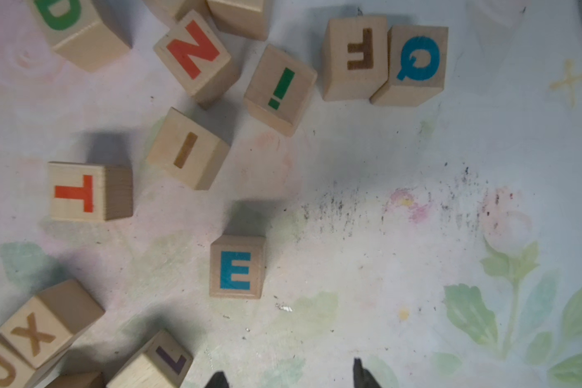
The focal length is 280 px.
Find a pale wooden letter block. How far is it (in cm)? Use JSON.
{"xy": [276, 99], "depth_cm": 14.5}
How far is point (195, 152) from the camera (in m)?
0.147
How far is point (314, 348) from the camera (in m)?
0.192
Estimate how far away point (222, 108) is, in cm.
17.3
